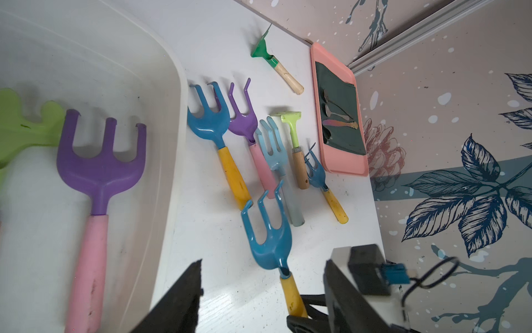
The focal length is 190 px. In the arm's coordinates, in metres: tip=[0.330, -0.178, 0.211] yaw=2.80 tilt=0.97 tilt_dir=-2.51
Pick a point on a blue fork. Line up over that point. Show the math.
Blue fork: pixel (276, 158)
Spot straight below the gripper: (165, 240)
Gap right in the picture ~ 0.183 m
Gap up in the picture ~ 0.134 m
Picture right, in the arm's axes = (cos(yaw), sin(yaw)) = (cos(2.80), sin(2.80)) = (-0.942, 0.335)
Picture up, in the arm's axes = (-sin(yaw), cos(yaw)) = (-0.335, -0.942)
Move = gap right * picture right + gap up * picture up = 0.183 * (-0.942, 0.335) + 0.134 * (-0.335, -0.942) = (-0.217, -0.065) m
New position = tip + move = (0.330, -0.178) + (-0.217, -0.065) = (0.113, -0.243) m
Length of the move = sqrt((-0.217)**2 + (-0.065)**2) = 0.227 m
Already lined up (within 0.02 m)? 0.227 >= 0.02, so no
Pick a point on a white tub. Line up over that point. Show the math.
White tub: pixel (80, 56)
Spot straight below the gripper: (165, 240)
Gap right in the picture ~ -0.117 m
Gap up in the picture ~ 0.193 m
Picture right, in the arm's axes = (cos(yaw), sin(yaw)) = (cos(2.80), sin(2.80)) = (-0.942, 0.335)
Picture up, in the arm's axes = (-sin(yaw), cos(yaw)) = (-0.335, -0.942)
Move = gap right * picture right + gap up * picture up = -0.117 * (-0.942, 0.335) + 0.193 * (-0.335, -0.942) = (0.046, -0.221) m
New position = tip + move = (0.330, -0.178) + (0.046, -0.221) = (0.376, -0.399) m
Length of the move = sqrt(0.046**2 + (-0.221)**2) = 0.226 m
Already lined up (within 0.02 m)? 0.226 >= 0.02, so no
